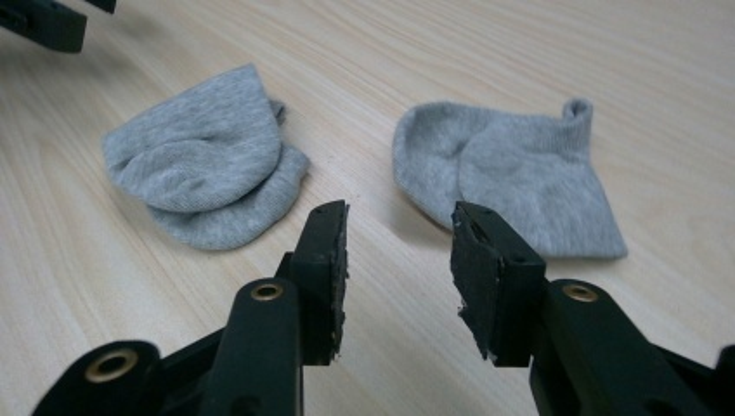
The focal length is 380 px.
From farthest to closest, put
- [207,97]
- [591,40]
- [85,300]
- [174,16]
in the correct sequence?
[174,16]
[591,40]
[207,97]
[85,300]

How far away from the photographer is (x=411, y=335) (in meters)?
0.142

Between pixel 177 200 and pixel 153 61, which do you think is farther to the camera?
pixel 153 61

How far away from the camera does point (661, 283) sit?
15.0 centimetres

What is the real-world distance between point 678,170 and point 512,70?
9.9 cm

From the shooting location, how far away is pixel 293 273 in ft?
0.235

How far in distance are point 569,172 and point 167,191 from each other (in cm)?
17.7

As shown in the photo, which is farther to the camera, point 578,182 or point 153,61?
point 153,61

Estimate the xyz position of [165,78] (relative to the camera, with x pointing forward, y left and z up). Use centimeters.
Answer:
(22.9, 12.3, 8.0)

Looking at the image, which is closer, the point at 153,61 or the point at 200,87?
the point at 200,87

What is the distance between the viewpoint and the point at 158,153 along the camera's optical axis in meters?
0.174

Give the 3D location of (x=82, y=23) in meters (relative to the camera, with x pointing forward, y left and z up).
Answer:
(0.189, 0.143, 0.094)

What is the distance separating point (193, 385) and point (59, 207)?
16.9cm

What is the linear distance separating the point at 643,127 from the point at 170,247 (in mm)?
240

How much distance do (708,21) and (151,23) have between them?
371 millimetres

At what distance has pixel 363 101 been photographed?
0.211 metres

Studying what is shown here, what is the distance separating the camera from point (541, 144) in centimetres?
17.2

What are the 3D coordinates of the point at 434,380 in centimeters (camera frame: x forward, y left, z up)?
(13.4, -2.4, -6.1)

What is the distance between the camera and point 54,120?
21.2 cm

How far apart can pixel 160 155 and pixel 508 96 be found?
0.600 feet

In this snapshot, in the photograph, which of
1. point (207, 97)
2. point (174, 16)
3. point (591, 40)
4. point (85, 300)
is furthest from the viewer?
point (174, 16)

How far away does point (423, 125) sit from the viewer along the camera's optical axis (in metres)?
0.177

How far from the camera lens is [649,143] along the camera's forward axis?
0.618 ft
